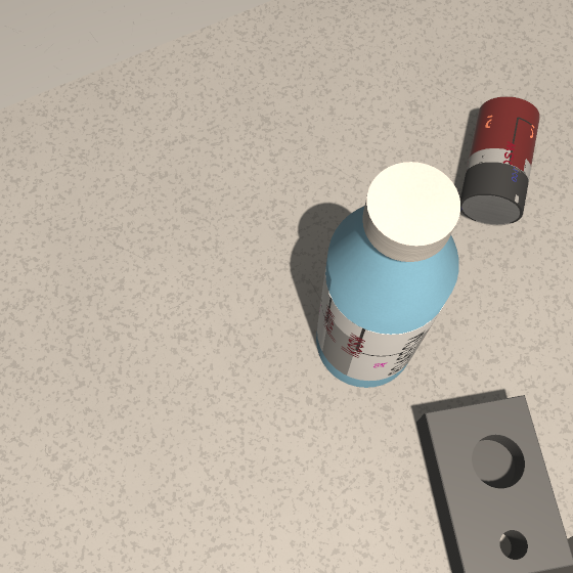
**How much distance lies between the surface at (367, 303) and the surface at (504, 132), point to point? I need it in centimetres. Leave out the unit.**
16.9

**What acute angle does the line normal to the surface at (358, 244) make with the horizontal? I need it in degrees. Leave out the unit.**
21

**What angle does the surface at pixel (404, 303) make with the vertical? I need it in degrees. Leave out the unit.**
21

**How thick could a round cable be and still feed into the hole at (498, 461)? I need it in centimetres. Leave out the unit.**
2.4

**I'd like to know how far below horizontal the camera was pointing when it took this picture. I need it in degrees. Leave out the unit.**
69

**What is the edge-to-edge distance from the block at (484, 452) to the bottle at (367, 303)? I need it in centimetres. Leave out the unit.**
2.4

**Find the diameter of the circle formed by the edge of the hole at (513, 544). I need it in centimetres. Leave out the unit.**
1.2

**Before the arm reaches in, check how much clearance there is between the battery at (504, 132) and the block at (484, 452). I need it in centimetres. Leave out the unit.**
9.7

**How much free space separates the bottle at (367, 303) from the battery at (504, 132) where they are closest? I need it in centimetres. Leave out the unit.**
6.2

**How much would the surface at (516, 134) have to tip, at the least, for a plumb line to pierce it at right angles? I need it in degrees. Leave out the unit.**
10

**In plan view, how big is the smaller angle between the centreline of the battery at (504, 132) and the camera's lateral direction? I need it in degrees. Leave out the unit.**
75

